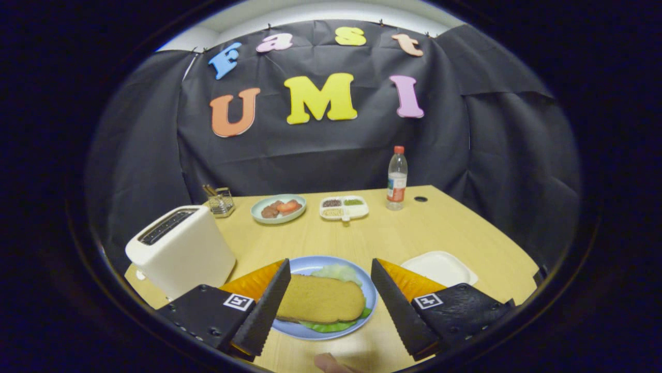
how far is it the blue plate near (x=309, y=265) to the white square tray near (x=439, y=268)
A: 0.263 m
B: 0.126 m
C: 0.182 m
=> A
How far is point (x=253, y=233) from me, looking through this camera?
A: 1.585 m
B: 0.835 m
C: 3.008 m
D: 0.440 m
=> D
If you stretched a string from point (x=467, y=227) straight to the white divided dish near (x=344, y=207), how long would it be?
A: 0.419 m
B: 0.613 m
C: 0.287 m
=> A
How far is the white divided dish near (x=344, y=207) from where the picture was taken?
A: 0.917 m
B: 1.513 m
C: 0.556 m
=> C
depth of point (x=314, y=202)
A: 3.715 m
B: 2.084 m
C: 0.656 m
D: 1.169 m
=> C
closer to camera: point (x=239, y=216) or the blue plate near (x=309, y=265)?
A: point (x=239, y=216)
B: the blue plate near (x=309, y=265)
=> B
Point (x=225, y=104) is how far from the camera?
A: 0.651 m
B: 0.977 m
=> A
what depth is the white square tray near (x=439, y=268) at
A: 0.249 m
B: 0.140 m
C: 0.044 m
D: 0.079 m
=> A
